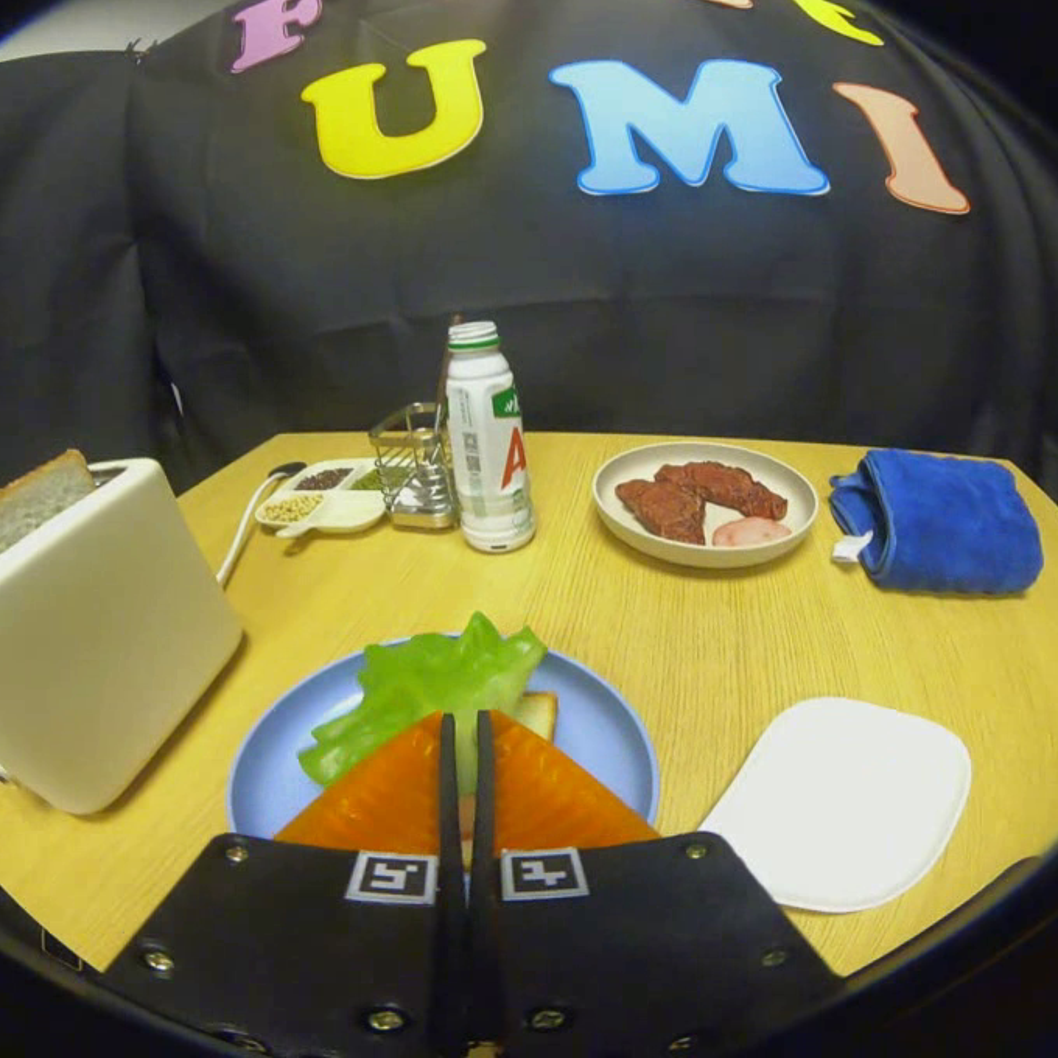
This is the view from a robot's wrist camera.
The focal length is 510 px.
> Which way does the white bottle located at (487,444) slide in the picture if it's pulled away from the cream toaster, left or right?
Right.
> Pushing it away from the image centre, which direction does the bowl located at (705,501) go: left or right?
Right.
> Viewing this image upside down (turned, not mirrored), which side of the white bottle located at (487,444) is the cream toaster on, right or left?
Right.
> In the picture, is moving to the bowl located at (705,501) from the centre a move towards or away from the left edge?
Away from.
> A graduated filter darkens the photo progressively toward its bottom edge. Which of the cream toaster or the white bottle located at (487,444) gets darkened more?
The cream toaster.
